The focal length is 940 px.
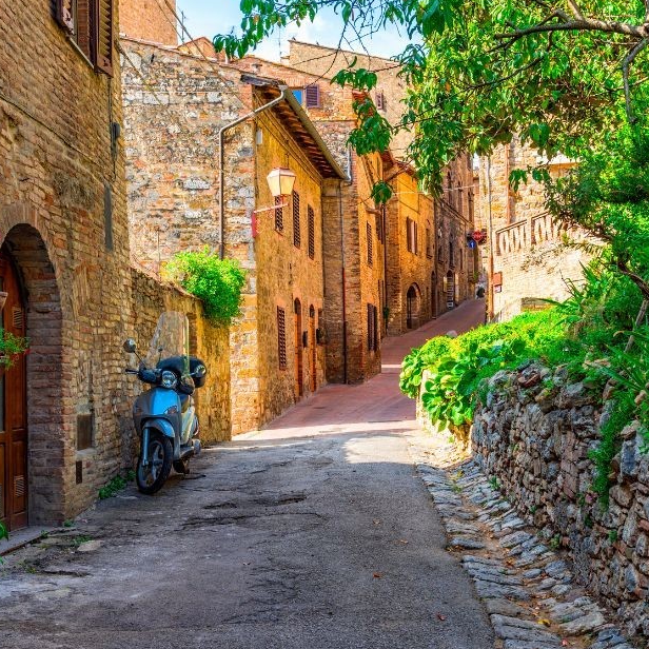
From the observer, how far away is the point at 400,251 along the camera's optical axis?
126 feet

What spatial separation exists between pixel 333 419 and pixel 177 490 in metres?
9.63

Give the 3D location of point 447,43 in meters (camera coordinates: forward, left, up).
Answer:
(6.95, -0.90, 2.05)

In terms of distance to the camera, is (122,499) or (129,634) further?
(122,499)

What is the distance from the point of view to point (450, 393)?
1248 cm

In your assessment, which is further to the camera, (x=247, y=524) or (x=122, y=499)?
(x=122, y=499)

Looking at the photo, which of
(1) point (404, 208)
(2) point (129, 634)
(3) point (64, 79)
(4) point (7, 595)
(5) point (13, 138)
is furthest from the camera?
(1) point (404, 208)

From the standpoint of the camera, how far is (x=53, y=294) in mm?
7742

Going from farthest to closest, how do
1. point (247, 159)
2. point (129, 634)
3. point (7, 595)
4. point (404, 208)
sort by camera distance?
1. point (404, 208)
2. point (247, 159)
3. point (7, 595)
4. point (129, 634)

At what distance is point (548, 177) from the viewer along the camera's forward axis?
7172mm

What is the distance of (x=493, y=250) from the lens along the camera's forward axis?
73.5ft

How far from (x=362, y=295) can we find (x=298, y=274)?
5607mm

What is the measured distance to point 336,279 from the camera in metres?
26.8

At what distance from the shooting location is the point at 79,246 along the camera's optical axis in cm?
837

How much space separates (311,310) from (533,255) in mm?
6408

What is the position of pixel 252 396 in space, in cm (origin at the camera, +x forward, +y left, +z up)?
(1725, 133, -133)

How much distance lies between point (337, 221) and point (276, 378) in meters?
8.37

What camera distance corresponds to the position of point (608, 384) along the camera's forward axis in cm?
519

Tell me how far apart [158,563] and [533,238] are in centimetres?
1539

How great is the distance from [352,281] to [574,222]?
19407mm

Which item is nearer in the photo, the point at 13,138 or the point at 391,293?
the point at 13,138

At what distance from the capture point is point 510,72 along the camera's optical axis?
7777mm

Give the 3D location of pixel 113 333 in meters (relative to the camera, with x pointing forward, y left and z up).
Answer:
(9.30, 2.09, -0.09)
